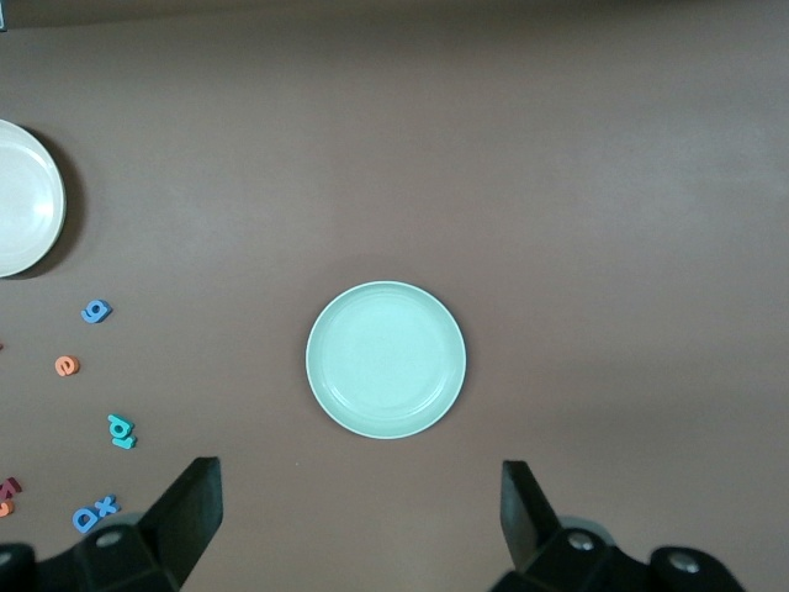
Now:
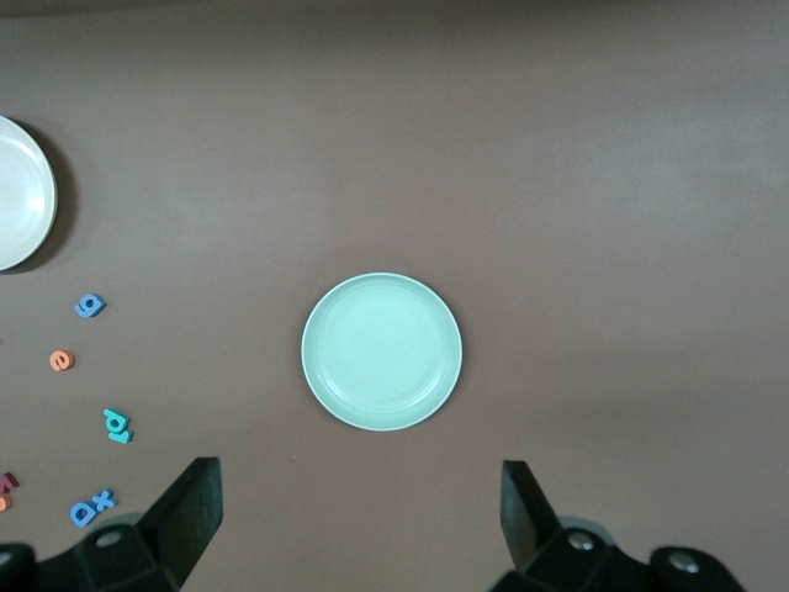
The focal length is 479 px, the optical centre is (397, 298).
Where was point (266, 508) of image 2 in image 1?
[269, 515]
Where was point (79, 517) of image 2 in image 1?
[81, 523]
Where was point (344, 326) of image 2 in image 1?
[349, 333]
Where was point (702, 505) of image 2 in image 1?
[704, 515]
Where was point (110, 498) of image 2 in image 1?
[112, 504]
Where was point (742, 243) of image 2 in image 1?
[744, 254]
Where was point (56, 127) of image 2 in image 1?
[65, 135]
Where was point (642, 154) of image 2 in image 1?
[646, 166]
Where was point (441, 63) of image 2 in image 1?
[447, 75]
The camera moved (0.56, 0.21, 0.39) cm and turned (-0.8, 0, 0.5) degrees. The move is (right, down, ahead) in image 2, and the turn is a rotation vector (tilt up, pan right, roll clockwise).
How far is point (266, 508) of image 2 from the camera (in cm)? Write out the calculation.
In image 1: (269, 515)
Lens distortion: small
Corrected for the turn = (269, 515) rotated by (0.8, 0, -0.5) degrees = (272, 508)
Disparity in x = 272 - 266 = 6 px, too small to triangulate
Depth by eye ≈ 63.8 cm
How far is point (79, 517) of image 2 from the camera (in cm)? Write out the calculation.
In image 1: (81, 523)
Lens distortion: small
Corrected for the turn = (81, 523) rotated by (0.8, 0, -0.5) degrees = (85, 518)
Disparity in x = 85 - 79 = 6 px, too small to triangulate
Depth by eye ≈ 64.2 cm
